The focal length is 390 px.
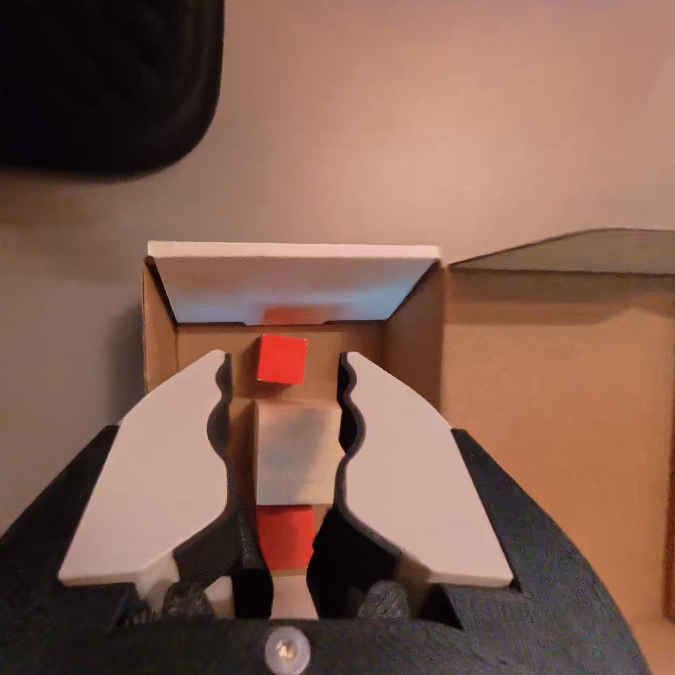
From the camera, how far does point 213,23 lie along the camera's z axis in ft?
0.572

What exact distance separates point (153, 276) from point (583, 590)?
5.67 inches

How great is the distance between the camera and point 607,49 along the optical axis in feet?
0.786

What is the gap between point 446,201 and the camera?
0.706ft

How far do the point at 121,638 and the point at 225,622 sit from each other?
0.53 inches

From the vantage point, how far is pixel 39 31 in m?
0.151

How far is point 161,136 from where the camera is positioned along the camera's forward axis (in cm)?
16.7

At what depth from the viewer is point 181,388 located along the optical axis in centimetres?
10.0

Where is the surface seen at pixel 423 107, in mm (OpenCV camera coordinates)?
(38, -110, 213)

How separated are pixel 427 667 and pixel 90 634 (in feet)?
0.149

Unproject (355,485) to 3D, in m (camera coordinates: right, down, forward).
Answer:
(0.003, 0.030, 0.077)

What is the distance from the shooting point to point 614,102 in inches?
9.45

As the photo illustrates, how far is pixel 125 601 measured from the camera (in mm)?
52

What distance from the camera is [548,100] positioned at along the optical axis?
0.231m

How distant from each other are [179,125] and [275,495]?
6.26 inches

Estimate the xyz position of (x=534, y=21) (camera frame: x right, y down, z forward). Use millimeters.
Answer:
(93, -153, 229)
